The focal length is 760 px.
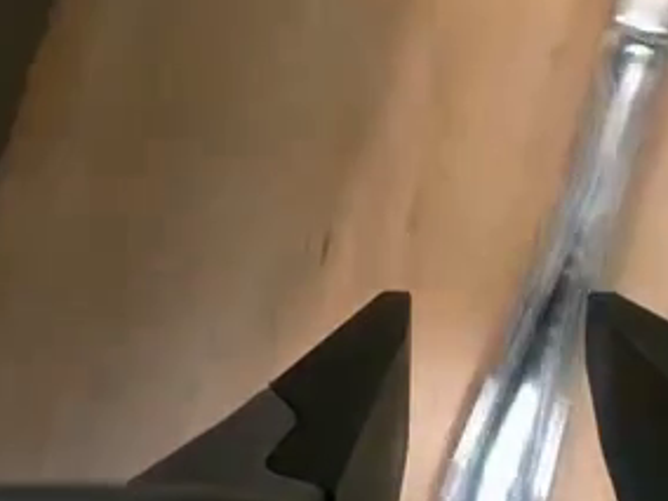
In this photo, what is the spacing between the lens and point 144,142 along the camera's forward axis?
0.149 m

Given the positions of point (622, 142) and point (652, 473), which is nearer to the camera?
point (652, 473)

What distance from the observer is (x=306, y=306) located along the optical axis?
151mm

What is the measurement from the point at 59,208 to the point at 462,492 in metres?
0.095

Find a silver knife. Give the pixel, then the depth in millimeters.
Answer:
[584,212], 145 millimeters

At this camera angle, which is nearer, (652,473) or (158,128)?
(652,473)

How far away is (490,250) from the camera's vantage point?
147 millimetres

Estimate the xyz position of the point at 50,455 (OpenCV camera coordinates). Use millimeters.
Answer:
(-53, 39, 157)

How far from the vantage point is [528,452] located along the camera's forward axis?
0.151 m

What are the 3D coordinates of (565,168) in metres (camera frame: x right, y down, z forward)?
(0.046, -0.016, 0.145)

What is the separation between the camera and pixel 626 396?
88 millimetres

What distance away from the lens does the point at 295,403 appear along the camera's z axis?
0.073 metres

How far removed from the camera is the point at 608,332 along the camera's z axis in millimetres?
93

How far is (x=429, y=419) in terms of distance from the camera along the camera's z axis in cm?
15.2

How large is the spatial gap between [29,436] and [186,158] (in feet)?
0.201

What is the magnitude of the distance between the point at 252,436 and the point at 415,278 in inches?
3.36

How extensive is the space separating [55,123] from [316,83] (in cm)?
4.9
